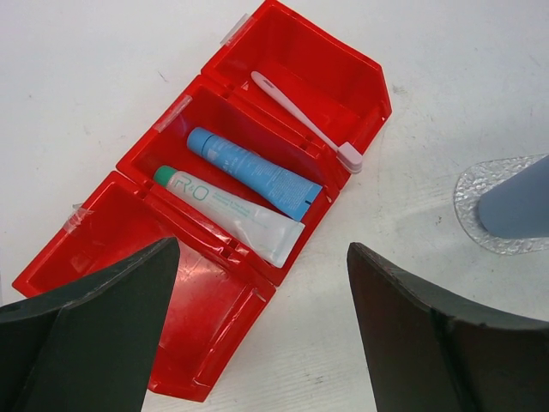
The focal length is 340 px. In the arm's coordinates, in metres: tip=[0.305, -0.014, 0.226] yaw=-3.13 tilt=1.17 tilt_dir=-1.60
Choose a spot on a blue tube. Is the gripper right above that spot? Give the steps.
Blue tube: at (292, 193)
Going straight down, the gripper lands at: (250, 277)
Gap right in the picture: about 0.040 m
Gap up in the picture: about 0.085 m
Picture right, in the arm's axes = (cos(yaw), sin(yaw)) = (cos(-3.13), sin(-3.13)) = (-1.000, -0.012)
Picture up, in the arm's axes = (-sin(yaw), cos(yaw)) = (0.012, -1.000)
Move = gap right * picture right + gap up * picture up = 0.040 * (-1.000, -0.012) + 0.085 * (0.012, -1.000) = (-0.039, -0.085) m
Goal = tip + move = (0.305, -0.014) + (-0.039, -0.085) = (0.266, -0.099) m
Distance to move = sqrt((-0.039)^2 + (-0.085)^2) = 0.094 m
Lined up (within 0.02 m)? 0.094 >= 0.02, so no
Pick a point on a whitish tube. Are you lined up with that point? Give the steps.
Whitish tube: at (271, 233)
Going straight down, the gripper lands at: (250, 277)
Gap right in the picture: about 0.019 m
Gap up in the picture: about 0.043 m
Picture right, in the arm's axes = (cos(yaw), sin(yaw)) = (cos(-3.13), sin(-3.13)) = (-1.000, -0.012)
Picture up, in the arm's axes = (-sin(yaw), cos(yaw)) = (0.012, -1.000)
Move = gap right * picture right + gap up * picture up = 0.019 * (-1.000, -0.012) + 0.043 * (0.012, -1.000) = (-0.018, -0.043) m
Goal = tip + move = (0.305, -0.014) + (-0.018, -0.043) = (0.287, -0.057) m
Distance to move = sqrt((-0.018)^2 + (-0.043)^2) = 0.047 m
Lined up (within 0.02 m)? 0.047 >= 0.02, so no
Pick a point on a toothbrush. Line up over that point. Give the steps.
Toothbrush: at (349, 156)
Going straight down, the gripper lands at: (250, 277)
Gap right in the picture: about 0.091 m
Gap up in the picture: about 0.116 m
Picture right, in the arm's axes = (cos(yaw), sin(yaw)) = (cos(-3.13), sin(-3.13)) = (-1.000, -0.012)
Picture up, in the arm's axes = (-sin(yaw), cos(yaw)) = (0.012, -1.000)
Move = gap right * picture right + gap up * picture up = 0.091 * (-1.000, -0.012) + 0.116 * (0.012, -1.000) = (-0.090, -0.117) m
Goal = tip + move = (0.305, -0.014) + (-0.090, -0.117) = (0.215, -0.131) m
Distance to move = sqrt((-0.090)^2 + (-0.117)^2) = 0.148 m
Lined up to begin with (within 0.02 m)? 0.148 >= 0.02, so no
